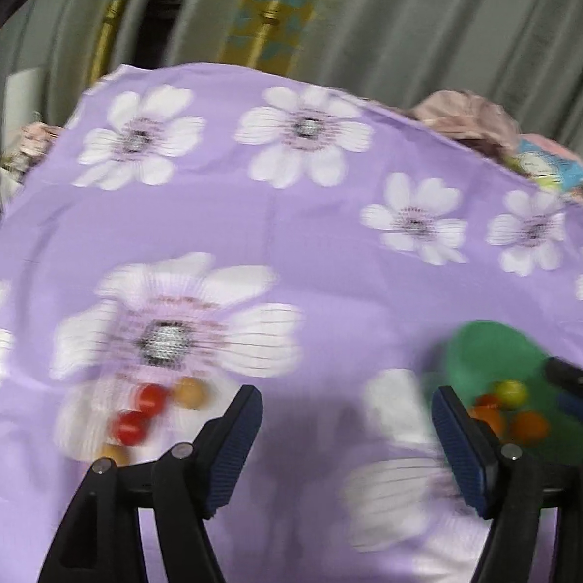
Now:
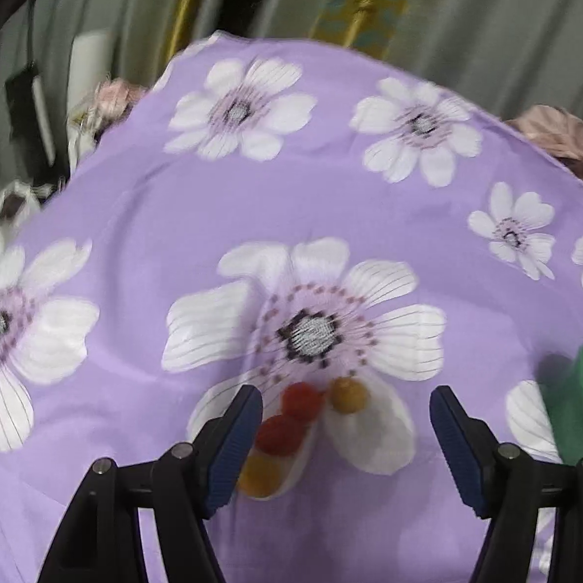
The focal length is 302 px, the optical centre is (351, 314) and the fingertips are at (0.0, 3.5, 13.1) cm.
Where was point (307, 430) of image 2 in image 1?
[153, 424]
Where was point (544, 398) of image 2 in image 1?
[420, 386]
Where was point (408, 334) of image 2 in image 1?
[260, 332]
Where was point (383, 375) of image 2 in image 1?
[231, 373]
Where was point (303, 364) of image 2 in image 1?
[153, 367]
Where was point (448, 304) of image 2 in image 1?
[310, 300]
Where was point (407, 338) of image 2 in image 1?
[259, 337]
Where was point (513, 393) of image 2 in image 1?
[375, 383]
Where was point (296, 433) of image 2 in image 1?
[143, 426]
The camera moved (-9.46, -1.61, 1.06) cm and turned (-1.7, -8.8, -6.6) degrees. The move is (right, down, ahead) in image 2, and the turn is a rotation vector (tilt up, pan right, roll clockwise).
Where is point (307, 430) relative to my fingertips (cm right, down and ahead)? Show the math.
Match in image 1: (153, 424)
Lens distortion: too large to triangulate
Estimated depth ≈ 19.3 cm
Right of the camera ≈ -2.9 cm
Down from the camera ≈ 7.9 cm
From the fingertips = (right, down, depth) − fingertips = (-2.9, 7.9, 19.3) − (0.0, 3.5, 13.1) = (-2.9, 4.4, 6.2) cm
Between the fingers? no
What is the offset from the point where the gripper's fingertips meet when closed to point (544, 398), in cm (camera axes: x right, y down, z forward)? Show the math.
Match in image 1: (420, 386)
Lens distortion: too large to triangulate
Estimated depth ≈ 26.2 cm
Right of the camera ≈ 20.4 cm
Down from the camera ≈ 8.9 cm
From the fingertips = (right, down, depth) − fingertips = (20.4, 8.9, 26.2) − (0.0, 3.5, 13.1) = (20.4, 5.4, 13.1) cm
Between the fingers? no
